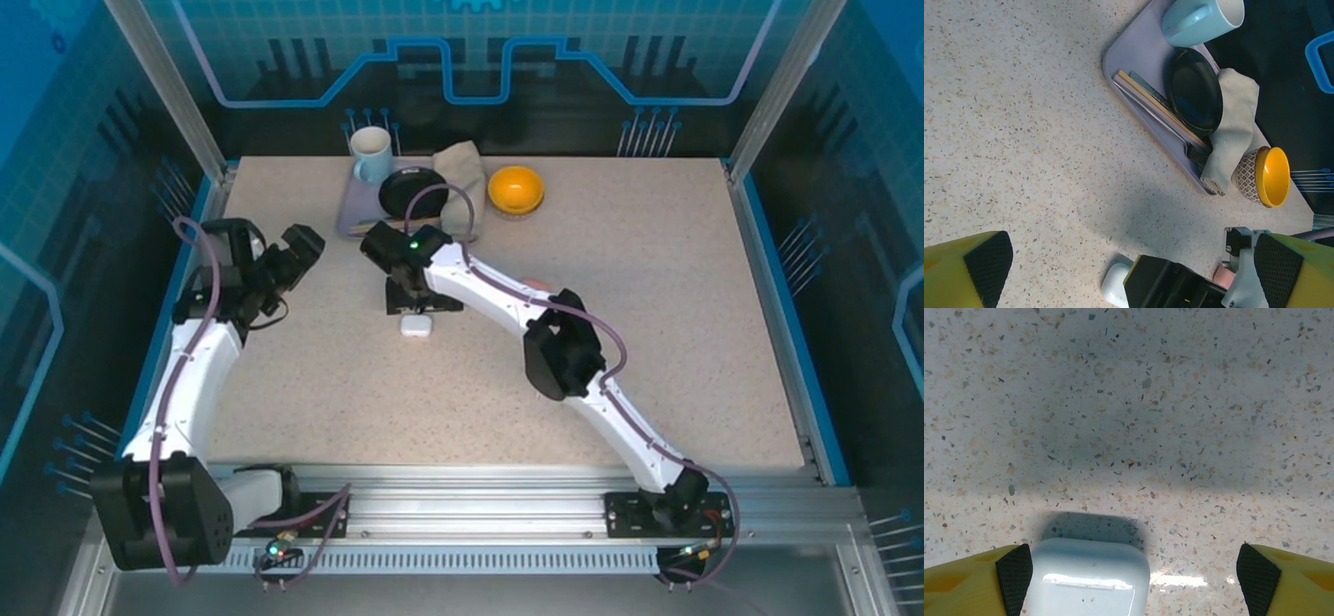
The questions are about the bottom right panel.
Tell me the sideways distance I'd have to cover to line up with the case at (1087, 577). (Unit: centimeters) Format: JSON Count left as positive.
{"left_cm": 2.0}
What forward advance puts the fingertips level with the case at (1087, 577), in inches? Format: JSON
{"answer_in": 0.4}
